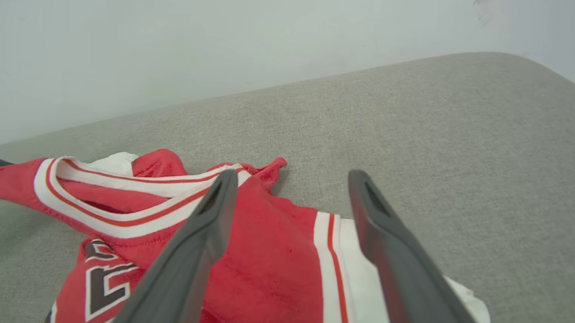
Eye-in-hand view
distance from camera to the garment near (267, 279)? Report lengths in inches. Reply in plain English.
Roughly 5.8 in from the viewpoint.
Estimate the distance between the camera and the spot at (467, 254). Report lengths in inches. Reply in plain English.
Maybe 7.2 in.
What's the z-distance of the spot at (286, 320) from the camera? Report lengths in inches. Reply in plain English.
Close to 5.4 in.
More than 40 in between the camera and the spot at (543, 13)?
no
Could you estimate how far the spot at (333, 250) is from the camera? Report lengths in inches. Reply in plain English.
Close to 7.3 in.
How much further from the camera does the spot at (248, 121) appear to be than the spot at (290, 301)? Report lengths in inches. Reply in plain English.
Roughly 7.9 in.
what depth is the spot at (369, 120) at
Report lengths in inches. Reply in plain English.
Maybe 11.8 in.
